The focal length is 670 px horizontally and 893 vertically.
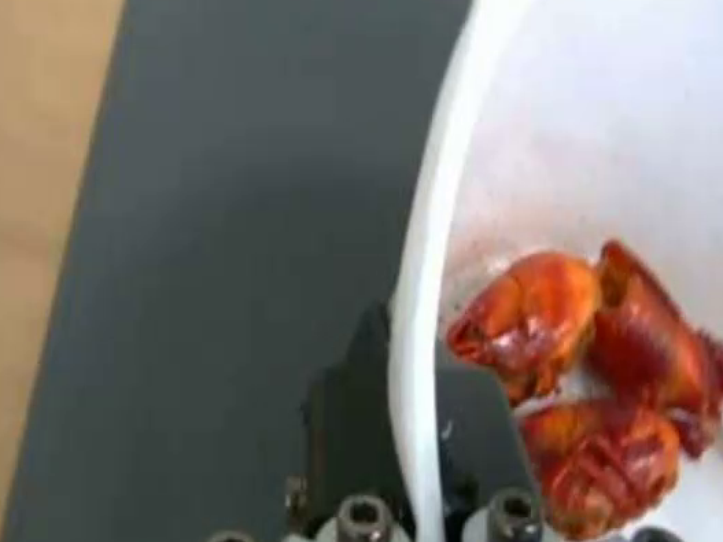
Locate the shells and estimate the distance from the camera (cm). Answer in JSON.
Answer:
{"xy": [607, 389], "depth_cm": 21.4}

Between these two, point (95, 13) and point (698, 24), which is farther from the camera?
point (95, 13)

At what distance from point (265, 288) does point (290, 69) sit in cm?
8.4

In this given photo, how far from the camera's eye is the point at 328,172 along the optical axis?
0.836 feet

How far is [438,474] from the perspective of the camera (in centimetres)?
11.1

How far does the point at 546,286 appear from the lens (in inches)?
7.99

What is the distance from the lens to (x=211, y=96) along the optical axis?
0.255 m

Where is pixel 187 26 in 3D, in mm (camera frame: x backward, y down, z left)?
(-268, -72, 69)

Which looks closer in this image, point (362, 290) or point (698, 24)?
point (698, 24)

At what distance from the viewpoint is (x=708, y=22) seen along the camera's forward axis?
0.197 metres

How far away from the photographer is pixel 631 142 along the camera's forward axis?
215mm

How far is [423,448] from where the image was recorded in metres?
0.112

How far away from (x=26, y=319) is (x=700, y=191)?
21.2 centimetres

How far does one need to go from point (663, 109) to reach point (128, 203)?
6.71 inches

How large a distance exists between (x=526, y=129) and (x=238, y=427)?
0.109m

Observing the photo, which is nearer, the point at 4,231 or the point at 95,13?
the point at 4,231

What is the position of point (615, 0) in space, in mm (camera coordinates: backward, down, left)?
(-188, -54, -68)

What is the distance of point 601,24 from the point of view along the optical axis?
19.2cm
